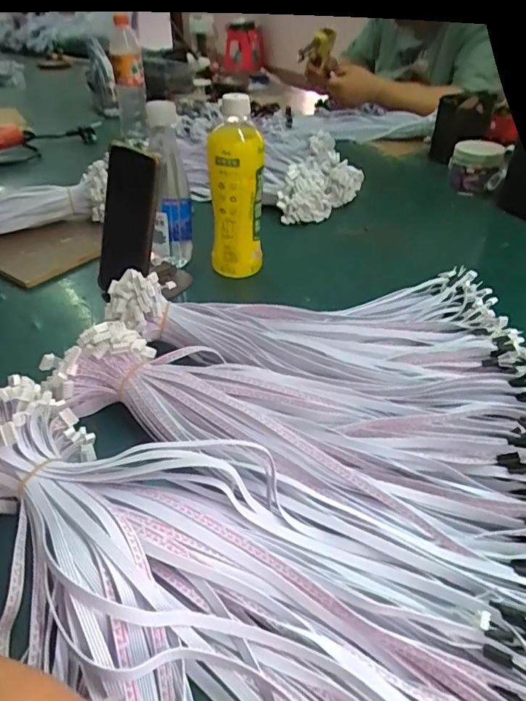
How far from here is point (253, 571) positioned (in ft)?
0.996

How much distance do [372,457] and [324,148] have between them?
66.3cm

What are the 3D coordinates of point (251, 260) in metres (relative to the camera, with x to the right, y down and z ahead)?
(-0.014, -0.113, 0.623)

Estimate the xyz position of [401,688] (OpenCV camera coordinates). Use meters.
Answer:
(0.073, 0.177, 0.261)

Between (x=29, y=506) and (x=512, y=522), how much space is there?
0.317 m

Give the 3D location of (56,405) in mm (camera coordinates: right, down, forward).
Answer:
(-163, 44, 392)

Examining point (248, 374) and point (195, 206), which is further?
point (195, 206)

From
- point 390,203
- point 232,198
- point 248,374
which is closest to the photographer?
point 248,374

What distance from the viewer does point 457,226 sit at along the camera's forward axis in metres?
0.760

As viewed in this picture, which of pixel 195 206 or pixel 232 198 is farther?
pixel 195 206

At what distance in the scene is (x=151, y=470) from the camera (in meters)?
0.330

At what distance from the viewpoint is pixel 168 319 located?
486 mm

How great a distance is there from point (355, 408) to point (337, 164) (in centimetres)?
50.3

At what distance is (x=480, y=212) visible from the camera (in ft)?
2.600

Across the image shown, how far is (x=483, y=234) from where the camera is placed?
0.727m

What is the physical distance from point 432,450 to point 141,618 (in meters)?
0.232

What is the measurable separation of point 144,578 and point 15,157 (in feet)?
3.663

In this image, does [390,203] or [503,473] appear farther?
[390,203]

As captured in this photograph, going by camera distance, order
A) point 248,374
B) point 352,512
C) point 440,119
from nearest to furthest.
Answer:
1. point 352,512
2. point 248,374
3. point 440,119

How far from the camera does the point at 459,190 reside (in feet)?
2.751

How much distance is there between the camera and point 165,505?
320 mm

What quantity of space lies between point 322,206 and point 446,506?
1.742 feet

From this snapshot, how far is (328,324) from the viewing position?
1.685 ft
